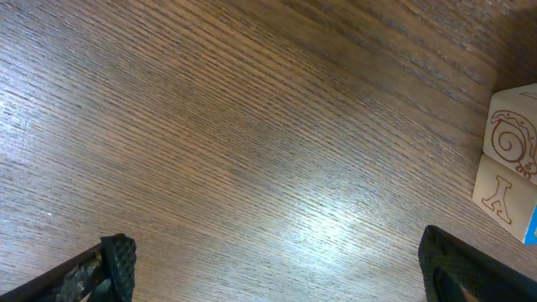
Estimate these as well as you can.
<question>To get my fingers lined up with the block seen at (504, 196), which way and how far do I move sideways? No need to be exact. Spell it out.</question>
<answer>Right by eleven centimetres.</answer>
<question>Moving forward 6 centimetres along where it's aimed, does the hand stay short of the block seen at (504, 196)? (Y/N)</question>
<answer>N.</answer>
